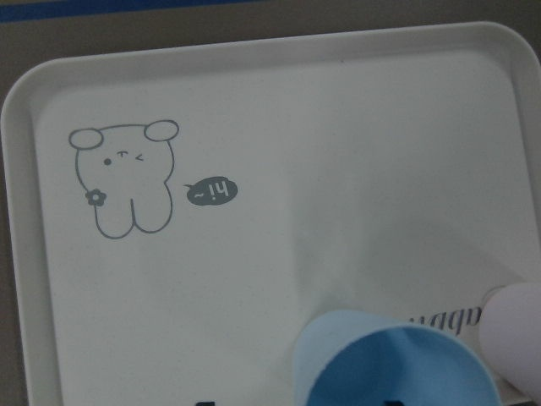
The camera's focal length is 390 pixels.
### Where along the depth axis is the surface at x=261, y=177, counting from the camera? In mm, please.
About 226 mm from the camera.

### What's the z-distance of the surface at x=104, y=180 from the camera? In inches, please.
It's roughly 8.6 in from the lens.

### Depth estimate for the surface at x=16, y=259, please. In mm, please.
I'd estimate 203 mm.

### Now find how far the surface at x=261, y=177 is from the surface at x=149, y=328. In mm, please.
Around 104 mm.

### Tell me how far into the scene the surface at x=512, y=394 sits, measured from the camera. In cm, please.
Looks like 22.9 cm.

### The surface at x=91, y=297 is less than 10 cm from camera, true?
No

